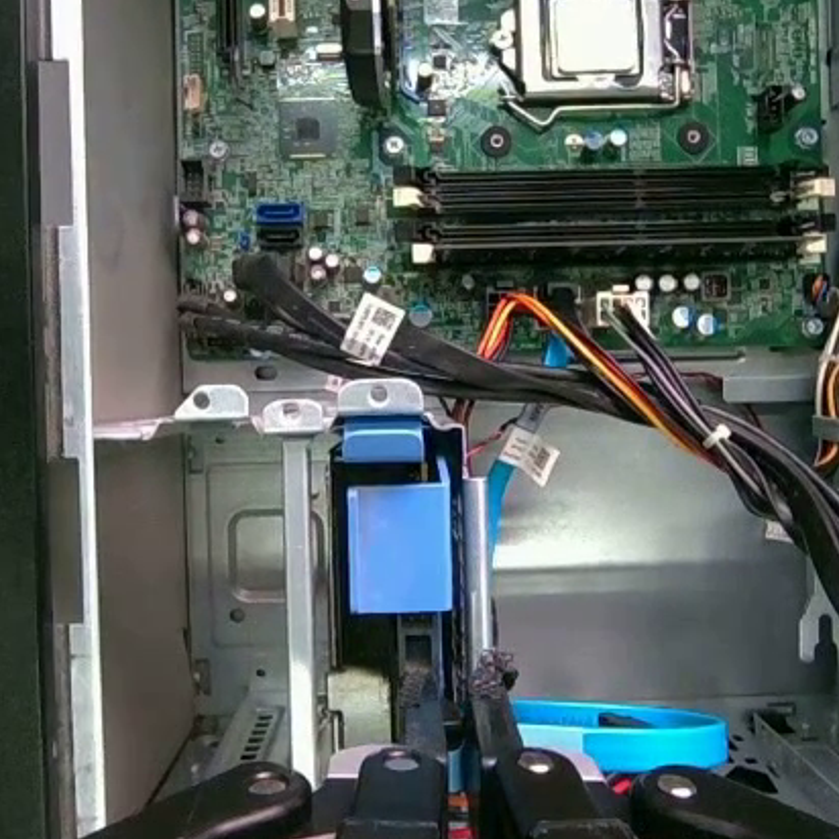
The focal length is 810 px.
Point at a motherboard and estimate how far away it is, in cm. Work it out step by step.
Position in the image: (455, 102)
Edge pixels: (180, 123), (821, 123)
Span in pixels = 821 − 180 = 641 px
Actual span ≈ 24.4 cm
Depth = focal length × actual span / span in pixels = 810 × 24.4 / 641 = 30.8 cm
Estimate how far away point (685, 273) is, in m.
0.30
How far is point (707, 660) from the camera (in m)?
0.32
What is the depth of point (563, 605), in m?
0.32
